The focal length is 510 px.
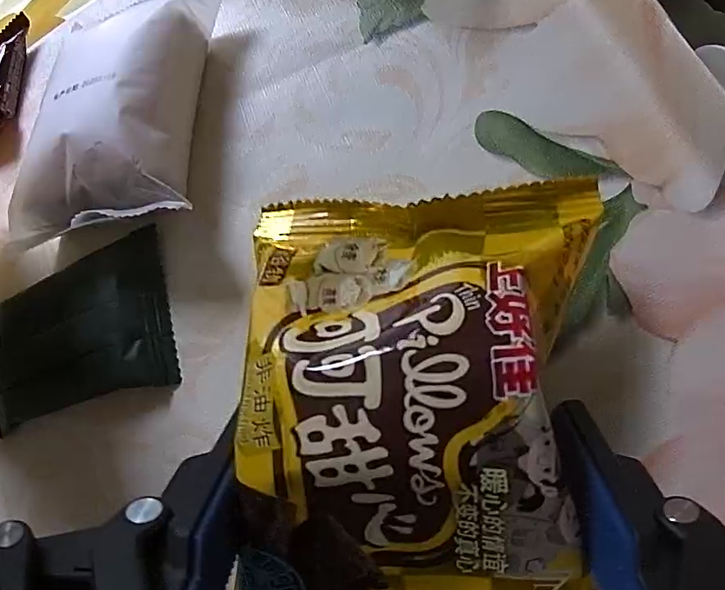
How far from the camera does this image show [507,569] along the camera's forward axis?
0.077 metres

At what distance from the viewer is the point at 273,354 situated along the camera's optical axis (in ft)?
0.302

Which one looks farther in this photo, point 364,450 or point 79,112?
point 79,112

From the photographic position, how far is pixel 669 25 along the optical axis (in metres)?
0.108

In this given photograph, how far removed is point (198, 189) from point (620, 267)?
12.8cm

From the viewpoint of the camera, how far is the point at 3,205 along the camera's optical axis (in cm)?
17.6

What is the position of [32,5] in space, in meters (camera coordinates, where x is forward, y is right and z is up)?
(0.515, -0.485, 0.404)

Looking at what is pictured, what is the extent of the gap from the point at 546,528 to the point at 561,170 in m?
0.095

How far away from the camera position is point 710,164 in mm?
113

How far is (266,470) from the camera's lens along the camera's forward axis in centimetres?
8.5

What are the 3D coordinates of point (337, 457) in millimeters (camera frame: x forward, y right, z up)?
(83, -5, -28)

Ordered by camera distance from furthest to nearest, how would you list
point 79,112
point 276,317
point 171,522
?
point 79,112, point 276,317, point 171,522

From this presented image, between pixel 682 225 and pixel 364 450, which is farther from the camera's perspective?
pixel 682 225

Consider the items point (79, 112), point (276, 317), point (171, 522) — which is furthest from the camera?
point (79, 112)

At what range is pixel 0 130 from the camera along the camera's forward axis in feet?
0.617

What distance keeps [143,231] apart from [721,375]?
0.174 meters

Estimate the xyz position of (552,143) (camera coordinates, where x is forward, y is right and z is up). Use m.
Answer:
(0.132, 0.054, 0.044)

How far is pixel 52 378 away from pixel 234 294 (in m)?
0.074

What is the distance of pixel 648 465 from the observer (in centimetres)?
10.5

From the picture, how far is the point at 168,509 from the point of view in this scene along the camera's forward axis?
7.8 cm

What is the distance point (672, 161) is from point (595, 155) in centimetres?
2.4

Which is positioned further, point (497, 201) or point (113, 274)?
point (113, 274)

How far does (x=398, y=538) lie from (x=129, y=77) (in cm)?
14.5
